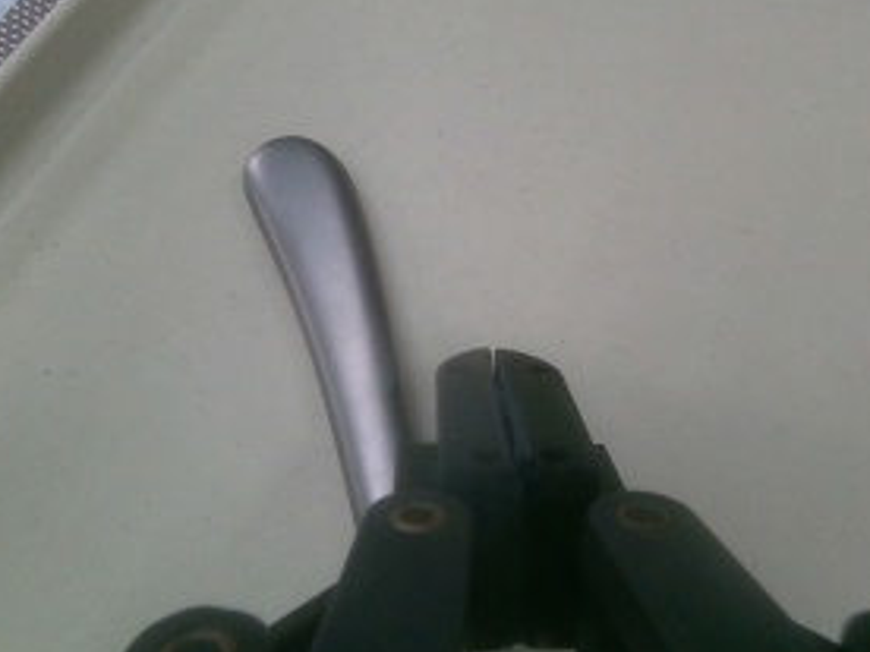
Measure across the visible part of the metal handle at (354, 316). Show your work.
Real span: about 1.4 cm
Edges: (305, 333), (382, 307)
Span in pixels = sqrt((382 - 305)^2 + (333 - 307)^2) = 81 px
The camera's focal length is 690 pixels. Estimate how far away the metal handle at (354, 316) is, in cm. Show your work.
Depth = focal length * real span / span in pixels = 690 * 1.4 / 81 = 11.9 cm
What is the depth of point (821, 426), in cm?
11.8
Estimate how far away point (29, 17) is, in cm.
14.2
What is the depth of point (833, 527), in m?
0.11
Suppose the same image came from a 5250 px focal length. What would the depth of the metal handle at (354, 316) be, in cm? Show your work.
Depth = focal length * real span / span in pixels = 5250 * 1.4 / 81 = 90.7 cm
